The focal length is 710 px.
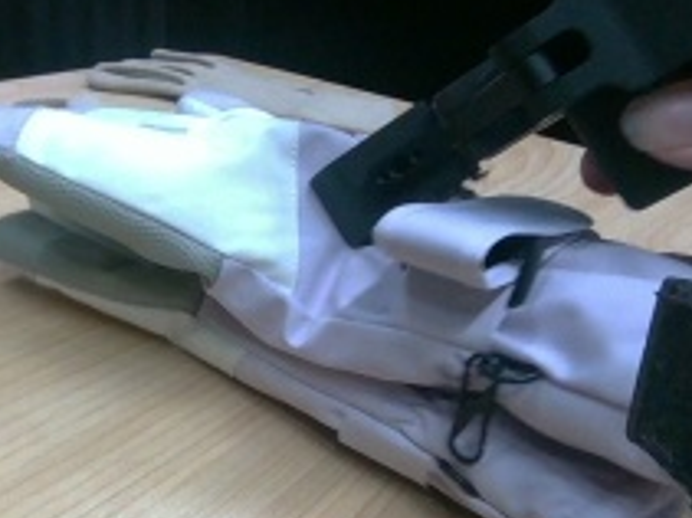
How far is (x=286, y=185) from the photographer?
208 mm

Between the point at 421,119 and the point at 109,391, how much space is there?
12.5 cm

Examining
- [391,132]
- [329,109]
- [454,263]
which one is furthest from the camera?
[329,109]

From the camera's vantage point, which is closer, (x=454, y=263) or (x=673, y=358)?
(x=673, y=358)

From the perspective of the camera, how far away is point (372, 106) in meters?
0.55

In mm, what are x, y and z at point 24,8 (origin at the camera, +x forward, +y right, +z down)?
(1746, -830, -655)

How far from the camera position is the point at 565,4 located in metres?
0.15

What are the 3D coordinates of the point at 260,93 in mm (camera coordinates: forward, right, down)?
(536, -65, -125)

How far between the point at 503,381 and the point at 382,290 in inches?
1.57

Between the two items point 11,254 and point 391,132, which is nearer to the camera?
point 391,132

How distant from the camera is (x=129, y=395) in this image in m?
0.22

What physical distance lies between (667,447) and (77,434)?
0.16 meters

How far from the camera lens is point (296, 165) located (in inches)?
8.22

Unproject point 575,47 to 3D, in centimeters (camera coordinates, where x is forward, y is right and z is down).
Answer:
(15.9, 4.7, -4.4)

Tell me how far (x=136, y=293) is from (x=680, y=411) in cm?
18.0

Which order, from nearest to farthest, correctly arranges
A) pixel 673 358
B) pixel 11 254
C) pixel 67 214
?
1. pixel 673 358
2. pixel 67 214
3. pixel 11 254

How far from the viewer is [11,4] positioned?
1.72m

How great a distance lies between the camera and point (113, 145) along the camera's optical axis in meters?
0.21

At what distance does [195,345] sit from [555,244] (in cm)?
11.8

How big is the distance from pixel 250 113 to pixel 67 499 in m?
0.12

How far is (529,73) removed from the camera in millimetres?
160

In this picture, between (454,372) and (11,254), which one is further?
(11,254)

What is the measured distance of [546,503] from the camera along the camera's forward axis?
173 millimetres
